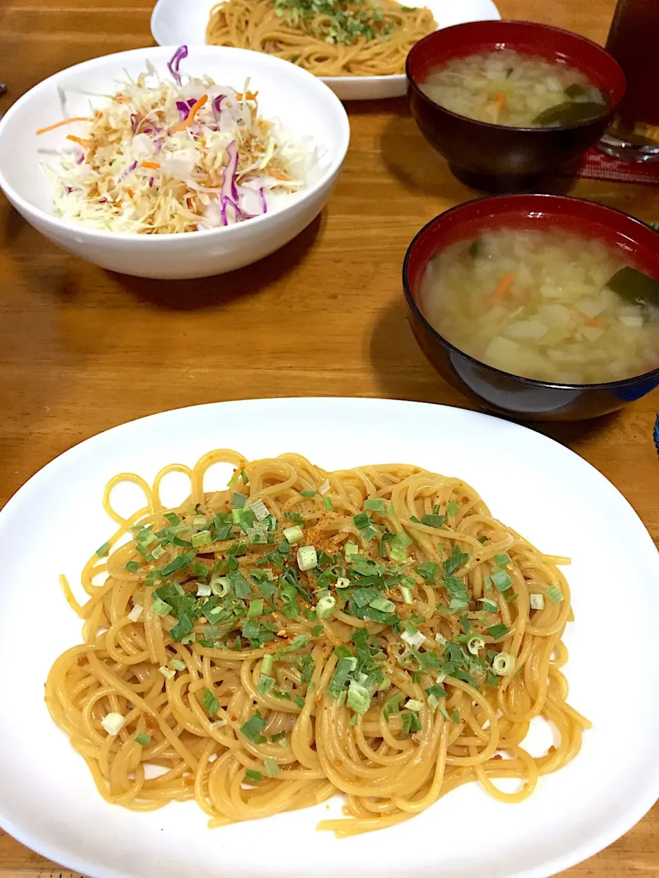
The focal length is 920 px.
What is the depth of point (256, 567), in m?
0.34
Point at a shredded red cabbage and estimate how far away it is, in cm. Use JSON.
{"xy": [230, 173], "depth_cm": 44.3}
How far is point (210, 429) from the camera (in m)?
0.38
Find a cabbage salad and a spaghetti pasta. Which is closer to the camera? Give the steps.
Cabbage salad: at (174, 156), depth ≈ 44.2 cm
Spaghetti pasta: at (314, 647), depth ≈ 33.8 cm
Compare the depths: 33.8 < 44.2
Closer: spaghetti pasta
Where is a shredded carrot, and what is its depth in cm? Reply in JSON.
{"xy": [65, 123], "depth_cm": 47.1}
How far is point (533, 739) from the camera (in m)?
0.33
